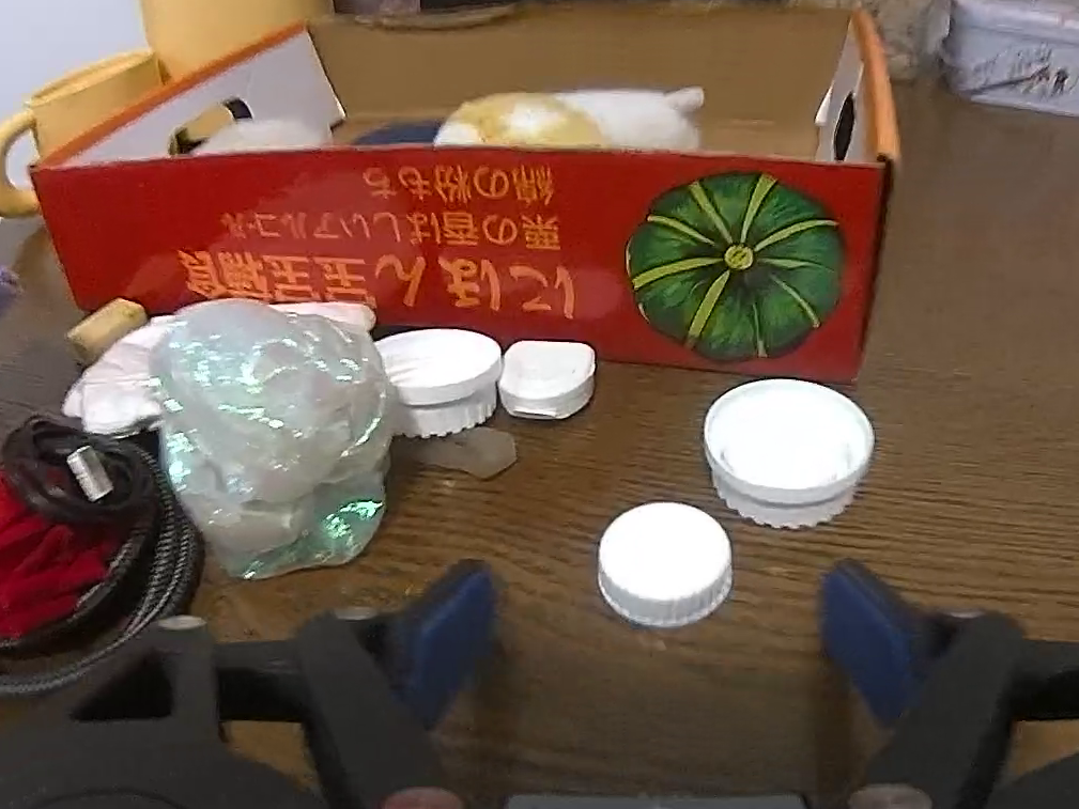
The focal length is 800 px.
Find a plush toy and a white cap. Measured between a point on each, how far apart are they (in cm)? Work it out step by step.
Plush toy: pixel (653, 121), depth ≈ 30.6 cm
White cap: pixel (665, 560), depth ≈ 17.1 cm
Offset across the image ≈ 14.2 cm
Depth offset = 30.6 − 17.1 = 13.5 cm
Distance = √(offset across the image² + depth offset²) = √(14.2² + 13.5²) = 19.6 cm
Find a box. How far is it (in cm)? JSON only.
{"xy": [730, 255], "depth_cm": 21.3}
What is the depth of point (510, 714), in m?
0.152
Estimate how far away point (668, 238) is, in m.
0.214
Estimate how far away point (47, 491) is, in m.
0.144
